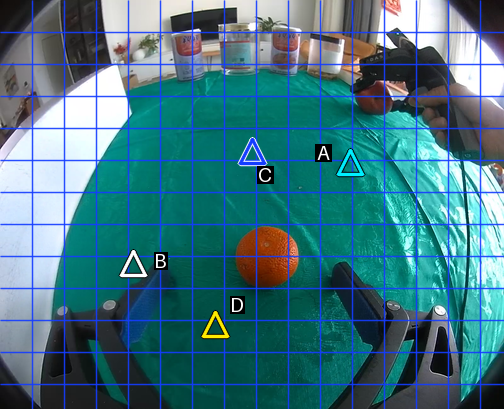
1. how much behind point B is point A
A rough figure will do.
6 cm
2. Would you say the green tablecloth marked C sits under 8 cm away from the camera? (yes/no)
No
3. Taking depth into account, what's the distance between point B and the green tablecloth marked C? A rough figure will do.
14 cm
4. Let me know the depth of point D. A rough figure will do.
9 cm
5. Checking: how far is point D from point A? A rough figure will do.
18 cm
